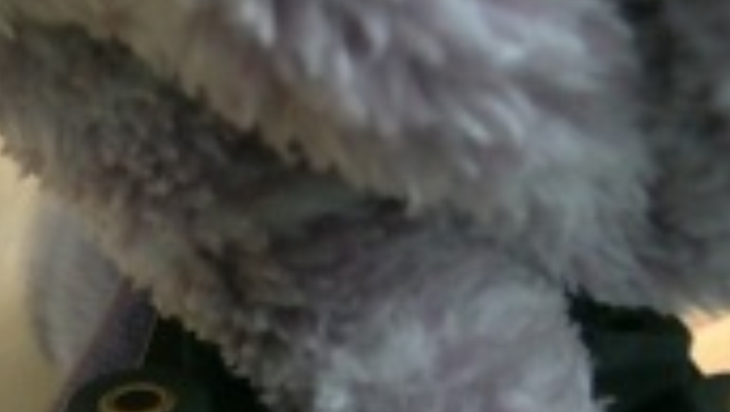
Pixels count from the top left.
Q: If you measured from the camera, would the cloth near column 426, row 125 or point column 19, row 354 be closer? Reply in plain English.
A: The cloth near column 426, row 125, it seems.
Q: In three-dimensional space, how far apart are point column 188, row 193 and the cloth near column 426, row 125? Reply in plain English.
A: Around 18 millimetres.
Q: What's the camera depth reading for point column 188, row 193? Reply in plain English.
A: Roughly 66 millimetres.
Q: Guess how far point column 600, row 214 is from the lens. Reply in plain English.
A: 66 millimetres, roughly.
Q: How far does the camera sit from point column 19, row 184? Reply in plain English.
A: 139 millimetres, roughly.
Q: How much distance separates the camera from point column 384, row 354? Reply in plain English.
A: About 67 millimetres from the camera.
Q: Depth estimate for point column 375, row 333, please. Reply in plain English.
A: Roughly 67 millimetres from the viewpoint.
Q: Any idea how far point column 600, row 214 is from point column 19, row 184? Reply in plain English.
A: Approximately 101 millimetres.
